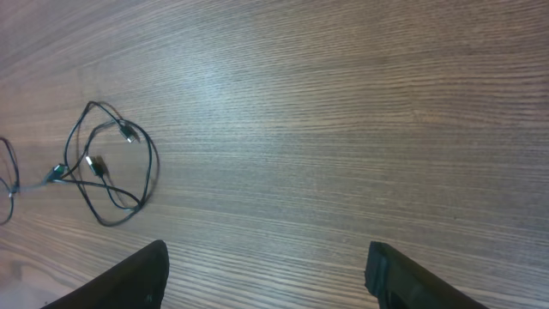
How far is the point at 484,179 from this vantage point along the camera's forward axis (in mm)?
190

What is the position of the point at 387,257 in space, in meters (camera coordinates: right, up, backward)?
(0.035, -0.031, -0.083)

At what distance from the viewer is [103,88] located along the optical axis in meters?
0.355

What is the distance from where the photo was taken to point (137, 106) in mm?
331

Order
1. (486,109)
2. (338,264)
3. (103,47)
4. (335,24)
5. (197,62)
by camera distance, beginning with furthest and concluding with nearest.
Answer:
1. (103,47)
2. (197,62)
3. (338,264)
4. (335,24)
5. (486,109)

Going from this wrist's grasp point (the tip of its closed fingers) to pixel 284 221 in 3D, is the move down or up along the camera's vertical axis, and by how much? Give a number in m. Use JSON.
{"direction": "down", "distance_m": 0.029}

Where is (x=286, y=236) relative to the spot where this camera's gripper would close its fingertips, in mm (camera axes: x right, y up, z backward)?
(15, -44, -171)

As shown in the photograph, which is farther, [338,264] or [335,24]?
[338,264]

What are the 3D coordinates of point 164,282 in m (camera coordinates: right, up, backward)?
(-0.036, -0.043, -0.092)

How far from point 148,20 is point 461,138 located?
0.322 metres

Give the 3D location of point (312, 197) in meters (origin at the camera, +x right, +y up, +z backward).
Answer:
(0.036, -0.039, -0.249)

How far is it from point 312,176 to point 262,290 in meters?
0.137

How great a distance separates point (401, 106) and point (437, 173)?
5.6 centimetres

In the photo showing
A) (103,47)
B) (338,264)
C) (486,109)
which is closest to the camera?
(486,109)

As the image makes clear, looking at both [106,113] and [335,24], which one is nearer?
[335,24]

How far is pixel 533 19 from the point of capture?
6.65 inches

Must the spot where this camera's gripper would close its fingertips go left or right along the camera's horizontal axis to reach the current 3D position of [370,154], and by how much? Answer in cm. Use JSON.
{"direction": "right", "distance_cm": 7.9}

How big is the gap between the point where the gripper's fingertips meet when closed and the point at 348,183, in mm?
152

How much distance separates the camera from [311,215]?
9.88 inches

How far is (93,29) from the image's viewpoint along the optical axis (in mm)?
348

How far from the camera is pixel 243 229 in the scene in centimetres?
28.7

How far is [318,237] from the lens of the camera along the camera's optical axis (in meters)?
0.251

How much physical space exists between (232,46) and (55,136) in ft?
1.118

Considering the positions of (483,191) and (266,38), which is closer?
(483,191)

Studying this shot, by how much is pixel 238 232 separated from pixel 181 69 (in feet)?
0.595

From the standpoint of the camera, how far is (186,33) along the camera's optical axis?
0.285 m

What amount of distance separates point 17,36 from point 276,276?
0.526 meters
